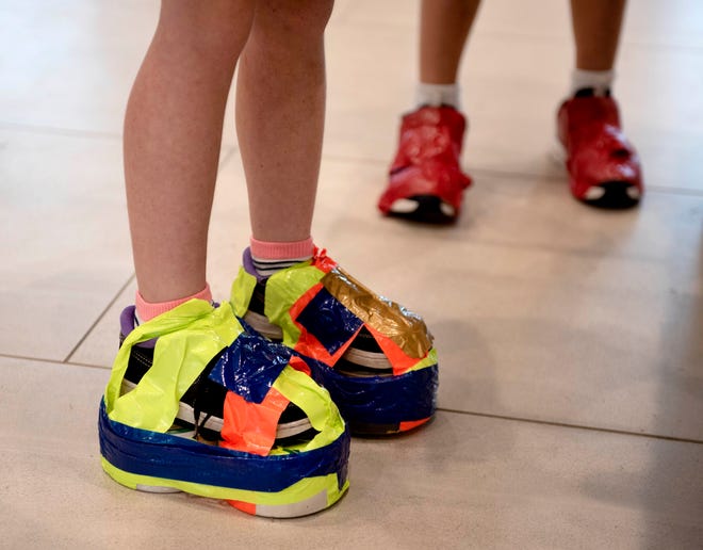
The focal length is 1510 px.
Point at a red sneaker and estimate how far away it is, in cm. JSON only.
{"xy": [427, 167], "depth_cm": 195.6}
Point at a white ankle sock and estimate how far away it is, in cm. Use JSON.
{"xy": [438, 95], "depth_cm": 202.9}
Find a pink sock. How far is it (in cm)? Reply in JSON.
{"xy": [165, 306], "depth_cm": 139.1}
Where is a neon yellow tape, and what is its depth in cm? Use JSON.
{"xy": [236, 495], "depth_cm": 137.8}
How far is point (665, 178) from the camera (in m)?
2.13
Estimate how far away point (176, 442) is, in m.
1.37
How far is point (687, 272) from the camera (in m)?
1.87
